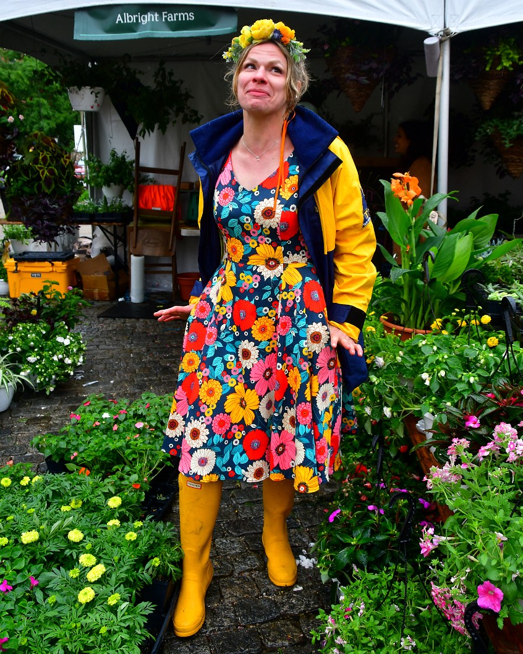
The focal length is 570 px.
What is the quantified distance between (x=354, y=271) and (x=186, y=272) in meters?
5.38

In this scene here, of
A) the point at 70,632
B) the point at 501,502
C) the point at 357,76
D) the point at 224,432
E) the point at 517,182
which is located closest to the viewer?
the point at 501,502

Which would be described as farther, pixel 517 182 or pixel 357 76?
pixel 517 182

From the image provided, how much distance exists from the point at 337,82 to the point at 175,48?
98.5 inches

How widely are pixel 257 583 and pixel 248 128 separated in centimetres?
170

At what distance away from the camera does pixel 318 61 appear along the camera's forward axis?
6.09 m

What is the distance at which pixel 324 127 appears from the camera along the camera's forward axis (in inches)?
71.9

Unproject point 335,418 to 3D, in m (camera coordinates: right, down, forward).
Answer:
(0.25, 0.31, 1.94)

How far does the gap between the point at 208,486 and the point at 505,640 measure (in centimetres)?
106

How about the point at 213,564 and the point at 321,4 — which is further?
the point at 321,4

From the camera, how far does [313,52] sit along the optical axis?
6.02 metres

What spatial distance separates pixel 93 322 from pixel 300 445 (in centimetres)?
444

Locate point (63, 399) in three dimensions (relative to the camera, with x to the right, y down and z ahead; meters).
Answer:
(-1.41, 0.52, 4.06)

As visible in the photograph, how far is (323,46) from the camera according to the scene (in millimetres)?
4469

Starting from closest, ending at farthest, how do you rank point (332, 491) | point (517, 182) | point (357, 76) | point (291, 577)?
point (291, 577)
point (332, 491)
point (357, 76)
point (517, 182)

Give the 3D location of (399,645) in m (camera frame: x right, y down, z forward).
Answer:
(0.37, 0.85, 1.53)

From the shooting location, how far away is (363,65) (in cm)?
429

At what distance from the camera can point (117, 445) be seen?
8.25 feet

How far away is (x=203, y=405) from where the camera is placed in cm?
189

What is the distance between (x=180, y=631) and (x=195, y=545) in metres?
0.28

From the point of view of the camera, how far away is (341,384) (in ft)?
6.43

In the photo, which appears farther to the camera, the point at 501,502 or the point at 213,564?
the point at 213,564

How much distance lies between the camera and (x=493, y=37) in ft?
12.1
